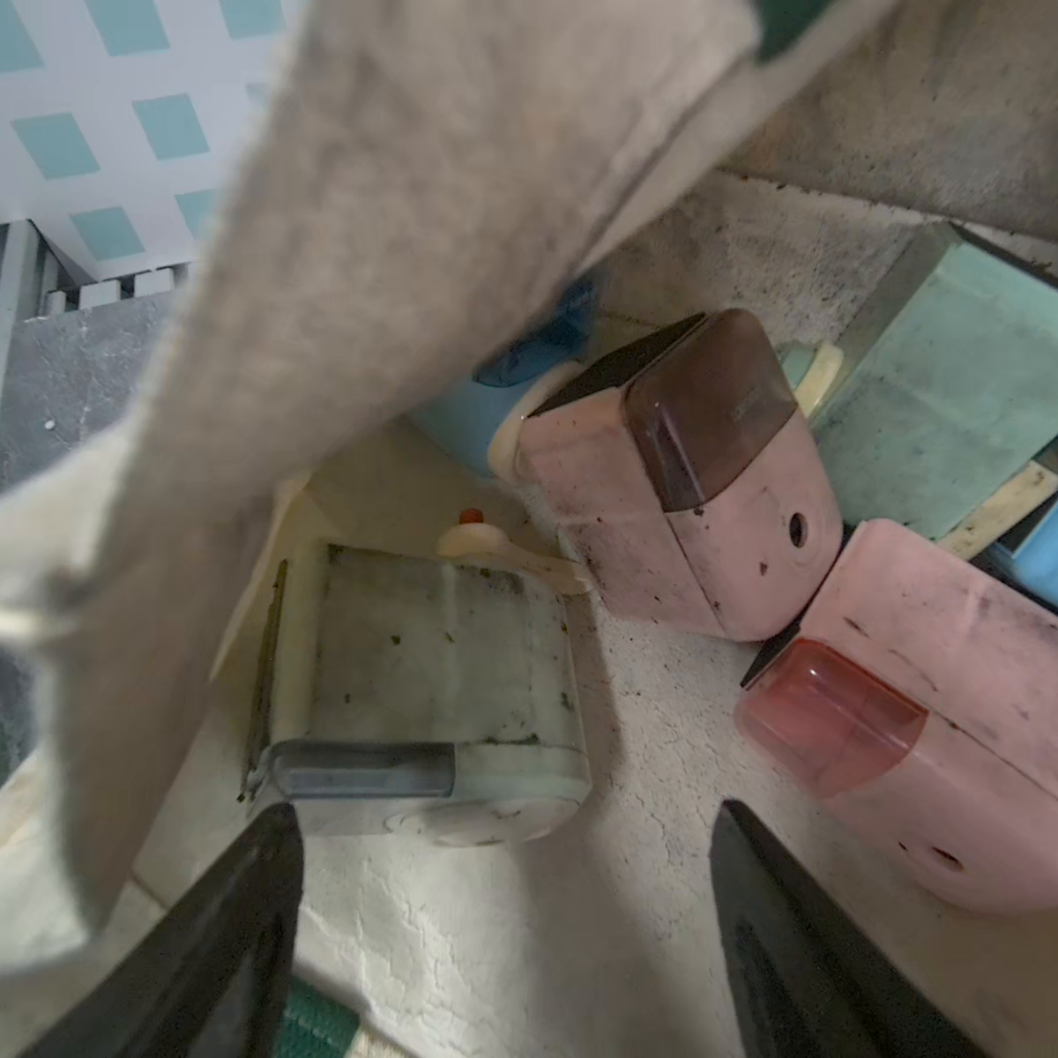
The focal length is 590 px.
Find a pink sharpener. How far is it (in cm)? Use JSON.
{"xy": [937, 707], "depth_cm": 14.1}
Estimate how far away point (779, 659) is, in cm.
16.2
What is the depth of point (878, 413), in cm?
16.6
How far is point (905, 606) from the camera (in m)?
0.154
